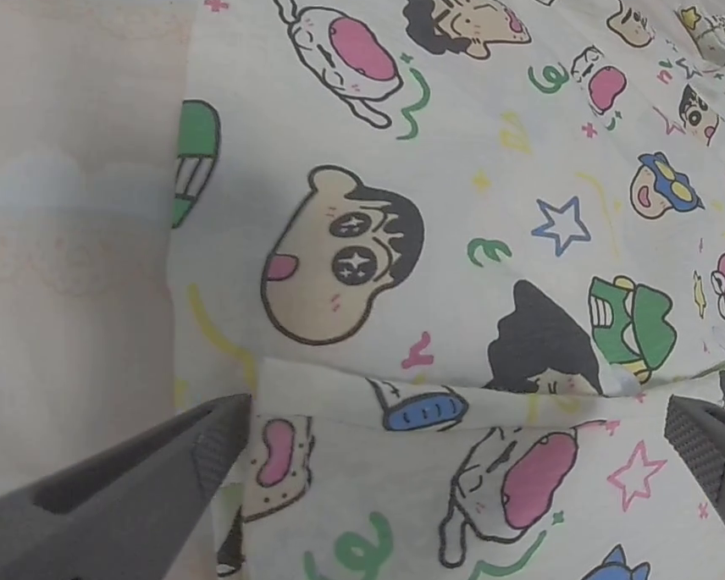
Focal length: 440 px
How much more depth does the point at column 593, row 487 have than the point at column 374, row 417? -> 0.9 in
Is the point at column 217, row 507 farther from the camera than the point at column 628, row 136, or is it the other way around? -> the point at column 628, row 136
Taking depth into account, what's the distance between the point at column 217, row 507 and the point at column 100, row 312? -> 2.1 in
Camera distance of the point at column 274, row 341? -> 4.2 in
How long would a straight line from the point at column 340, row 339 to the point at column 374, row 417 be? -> 0.8 in
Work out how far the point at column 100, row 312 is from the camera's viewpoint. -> 4.0 in
